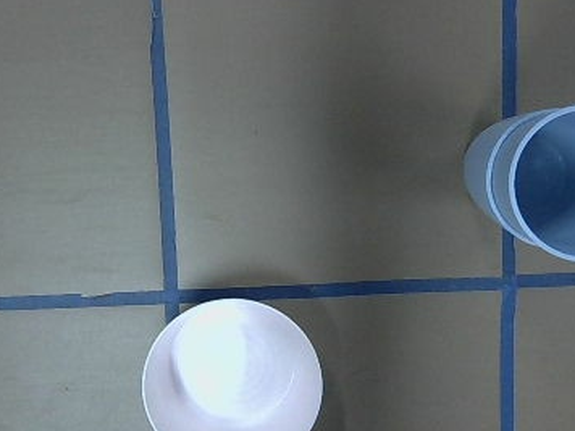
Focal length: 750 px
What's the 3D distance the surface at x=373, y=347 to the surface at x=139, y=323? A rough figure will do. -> Approx. 17cm.
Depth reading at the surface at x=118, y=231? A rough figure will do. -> Approx. 53cm.
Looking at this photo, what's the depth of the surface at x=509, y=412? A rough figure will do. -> Approx. 55cm.
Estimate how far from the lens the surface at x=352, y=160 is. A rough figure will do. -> Approx. 52cm.
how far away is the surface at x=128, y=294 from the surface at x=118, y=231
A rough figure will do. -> Approx. 5cm.
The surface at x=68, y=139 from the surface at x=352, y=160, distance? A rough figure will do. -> Approx. 20cm.
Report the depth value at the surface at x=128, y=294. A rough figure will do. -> Approx. 54cm.
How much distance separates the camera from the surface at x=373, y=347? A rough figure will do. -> Approx. 54cm.
